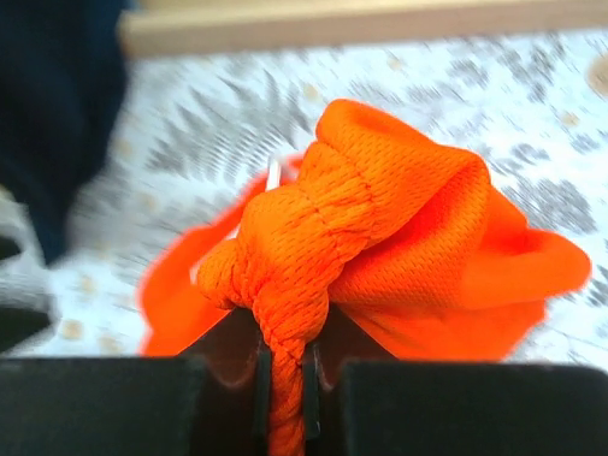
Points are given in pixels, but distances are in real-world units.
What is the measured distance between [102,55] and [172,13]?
70 millimetres

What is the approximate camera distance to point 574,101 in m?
0.394

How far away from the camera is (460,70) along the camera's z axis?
16.09 inches

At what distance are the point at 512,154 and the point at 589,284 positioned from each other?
0.119m

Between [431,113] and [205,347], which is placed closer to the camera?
[205,347]

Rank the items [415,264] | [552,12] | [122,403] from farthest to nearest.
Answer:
[552,12]
[415,264]
[122,403]

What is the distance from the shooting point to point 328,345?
0.085 m

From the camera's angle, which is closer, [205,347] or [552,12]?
[205,347]

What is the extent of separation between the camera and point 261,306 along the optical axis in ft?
0.316

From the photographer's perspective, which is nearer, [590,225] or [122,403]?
[122,403]

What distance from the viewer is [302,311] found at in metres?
0.094

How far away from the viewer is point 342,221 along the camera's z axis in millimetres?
100

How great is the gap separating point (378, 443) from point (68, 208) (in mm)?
449

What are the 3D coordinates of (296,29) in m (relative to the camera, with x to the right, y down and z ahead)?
(-0.006, -0.171, 0.401)

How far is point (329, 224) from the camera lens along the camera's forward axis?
99 millimetres

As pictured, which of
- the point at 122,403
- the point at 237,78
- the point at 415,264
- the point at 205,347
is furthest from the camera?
the point at 237,78

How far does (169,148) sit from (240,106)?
0.251 feet

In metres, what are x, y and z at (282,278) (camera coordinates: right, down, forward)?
(-0.004, 0.010, 0.095)

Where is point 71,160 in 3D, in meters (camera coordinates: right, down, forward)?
(-0.205, -0.059, 0.409)

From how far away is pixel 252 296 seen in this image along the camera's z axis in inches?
3.98

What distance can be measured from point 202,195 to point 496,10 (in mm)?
289

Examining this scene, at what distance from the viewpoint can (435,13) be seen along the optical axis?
0.378 m

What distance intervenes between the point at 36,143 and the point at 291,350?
0.356 metres
